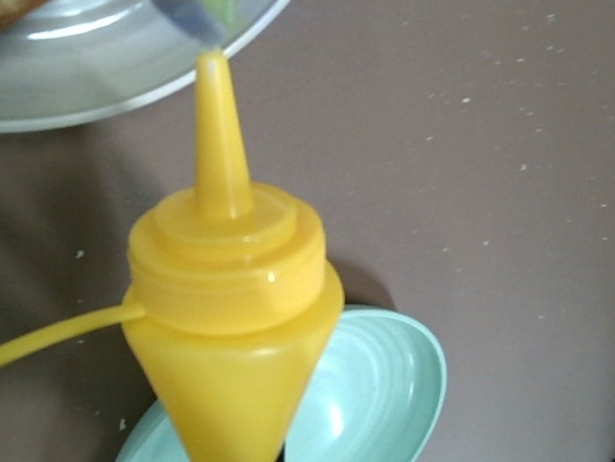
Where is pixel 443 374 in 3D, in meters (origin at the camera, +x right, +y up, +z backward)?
(0.076, -0.081, -0.288)

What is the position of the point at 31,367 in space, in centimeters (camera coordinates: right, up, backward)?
(-10.5, -5.2, -19.0)

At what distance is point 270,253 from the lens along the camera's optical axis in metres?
0.088

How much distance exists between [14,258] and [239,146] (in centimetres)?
12.2

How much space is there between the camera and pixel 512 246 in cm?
32.7

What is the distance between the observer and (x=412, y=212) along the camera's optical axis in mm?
264

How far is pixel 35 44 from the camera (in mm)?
134

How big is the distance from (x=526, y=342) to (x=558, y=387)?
0.117 m

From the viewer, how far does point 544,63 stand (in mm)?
265

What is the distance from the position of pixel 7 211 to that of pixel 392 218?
0.169m

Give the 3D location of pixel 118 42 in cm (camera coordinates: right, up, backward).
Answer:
(-5.3, 5.2, -14.4)

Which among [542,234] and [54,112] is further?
[542,234]

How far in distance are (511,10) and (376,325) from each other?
0.158m

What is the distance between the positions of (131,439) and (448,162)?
0.637 feet

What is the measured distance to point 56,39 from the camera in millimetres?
137

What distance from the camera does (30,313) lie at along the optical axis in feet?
0.595

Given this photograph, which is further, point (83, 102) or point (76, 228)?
point (76, 228)

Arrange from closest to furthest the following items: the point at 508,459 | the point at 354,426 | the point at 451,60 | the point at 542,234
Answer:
1. the point at 451,60
2. the point at 354,426
3. the point at 542,234
4. the point at 508,459

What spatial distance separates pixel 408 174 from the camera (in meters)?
0.250

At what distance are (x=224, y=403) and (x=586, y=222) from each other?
34.4cm

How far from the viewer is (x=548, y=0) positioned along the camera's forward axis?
24.7 cm

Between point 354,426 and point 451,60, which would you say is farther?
point 354,426

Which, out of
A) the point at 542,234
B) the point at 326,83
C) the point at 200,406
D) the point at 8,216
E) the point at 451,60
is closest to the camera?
the point at 200,406
